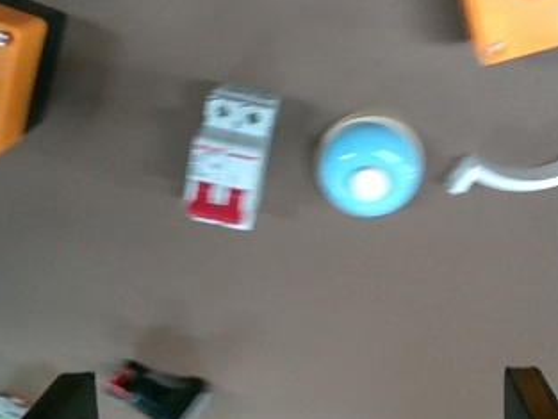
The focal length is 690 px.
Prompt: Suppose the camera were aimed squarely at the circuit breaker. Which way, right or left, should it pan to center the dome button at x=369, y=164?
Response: Right.

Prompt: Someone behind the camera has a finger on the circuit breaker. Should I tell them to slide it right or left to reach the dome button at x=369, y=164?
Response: Right.

